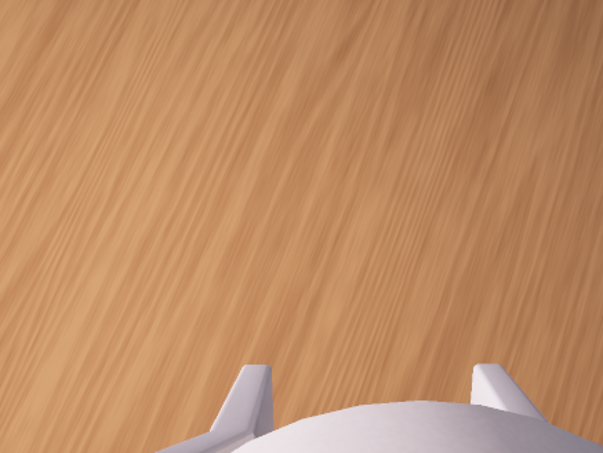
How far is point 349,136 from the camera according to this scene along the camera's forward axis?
0.386m

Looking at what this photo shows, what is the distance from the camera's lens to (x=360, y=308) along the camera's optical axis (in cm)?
35.4

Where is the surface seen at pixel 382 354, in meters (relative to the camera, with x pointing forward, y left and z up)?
(0.346, -0.060, -0.093)

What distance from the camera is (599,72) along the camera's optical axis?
15.36 inches

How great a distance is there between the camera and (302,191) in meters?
0.377

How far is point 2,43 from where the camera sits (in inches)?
16.39

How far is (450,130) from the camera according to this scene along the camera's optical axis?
384 millimetres

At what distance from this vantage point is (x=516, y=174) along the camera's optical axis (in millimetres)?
373

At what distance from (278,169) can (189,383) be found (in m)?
0.171

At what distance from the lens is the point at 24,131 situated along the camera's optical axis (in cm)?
39.8

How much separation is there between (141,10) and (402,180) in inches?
10.05

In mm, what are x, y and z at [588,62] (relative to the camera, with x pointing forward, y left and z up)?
(392, -239, 136)

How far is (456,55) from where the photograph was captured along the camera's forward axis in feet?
1.307

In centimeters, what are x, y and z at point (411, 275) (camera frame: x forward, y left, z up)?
(35.8, -8.4, -3.7)

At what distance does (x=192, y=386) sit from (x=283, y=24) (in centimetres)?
29.4
